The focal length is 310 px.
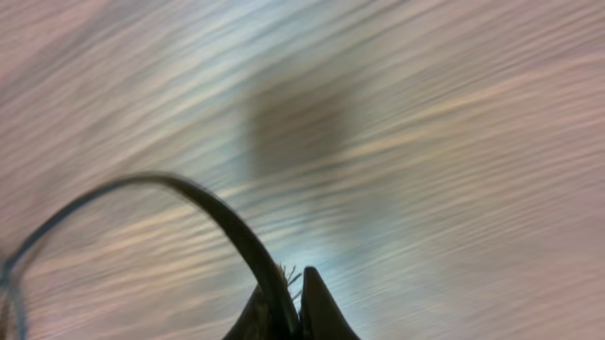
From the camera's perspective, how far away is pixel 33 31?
0.152 metres

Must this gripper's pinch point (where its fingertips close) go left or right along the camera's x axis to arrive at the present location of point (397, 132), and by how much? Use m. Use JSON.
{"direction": "right", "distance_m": 0.055}

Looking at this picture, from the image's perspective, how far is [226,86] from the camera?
163 mm

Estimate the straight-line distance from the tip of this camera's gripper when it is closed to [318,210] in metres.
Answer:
0.095

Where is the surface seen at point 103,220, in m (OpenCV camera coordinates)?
(-0.121, 0.032, 0.188)

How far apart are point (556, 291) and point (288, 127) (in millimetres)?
220

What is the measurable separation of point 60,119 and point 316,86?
0.462 feet

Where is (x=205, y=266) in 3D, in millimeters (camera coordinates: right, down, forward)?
(-62, 64, 200)

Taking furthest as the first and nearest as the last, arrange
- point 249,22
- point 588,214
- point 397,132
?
point 588,214
point 397,132
point 249,22

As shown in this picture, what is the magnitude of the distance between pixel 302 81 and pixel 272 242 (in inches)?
3.95

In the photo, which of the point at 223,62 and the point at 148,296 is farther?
the point at 148,296

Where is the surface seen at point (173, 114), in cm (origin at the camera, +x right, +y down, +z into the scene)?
(-6.9, -2.9, 16.7)

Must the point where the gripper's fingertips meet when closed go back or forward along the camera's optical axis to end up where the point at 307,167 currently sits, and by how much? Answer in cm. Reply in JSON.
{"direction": "forward", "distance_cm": 8.4}

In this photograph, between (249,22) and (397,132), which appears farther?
(397,132)

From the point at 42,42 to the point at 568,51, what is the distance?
27.2cm

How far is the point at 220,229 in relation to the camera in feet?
0.628

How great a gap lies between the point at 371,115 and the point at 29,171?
0.652 ft

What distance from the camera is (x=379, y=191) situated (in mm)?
185

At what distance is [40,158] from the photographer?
174 millimetres

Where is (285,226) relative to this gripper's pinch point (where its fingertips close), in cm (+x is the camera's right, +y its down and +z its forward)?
(-0.8, 0.1, 9.7)

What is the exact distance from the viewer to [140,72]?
15.9cm

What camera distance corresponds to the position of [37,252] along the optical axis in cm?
19.4

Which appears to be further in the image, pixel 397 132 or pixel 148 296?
pixel 148 296

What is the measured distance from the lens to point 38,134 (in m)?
0.169

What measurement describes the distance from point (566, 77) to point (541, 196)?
0.071 m

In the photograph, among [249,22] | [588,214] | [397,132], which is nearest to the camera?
[249,22]

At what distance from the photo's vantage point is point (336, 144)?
174mm
